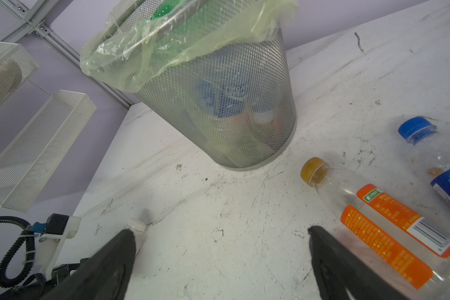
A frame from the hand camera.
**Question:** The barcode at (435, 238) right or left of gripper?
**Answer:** right

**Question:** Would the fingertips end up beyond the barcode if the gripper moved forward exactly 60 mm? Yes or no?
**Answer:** yes

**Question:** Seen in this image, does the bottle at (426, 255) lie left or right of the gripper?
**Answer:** right

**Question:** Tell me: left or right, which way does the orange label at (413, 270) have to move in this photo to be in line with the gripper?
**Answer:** left

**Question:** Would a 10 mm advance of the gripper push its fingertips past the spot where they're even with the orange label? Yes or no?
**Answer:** no

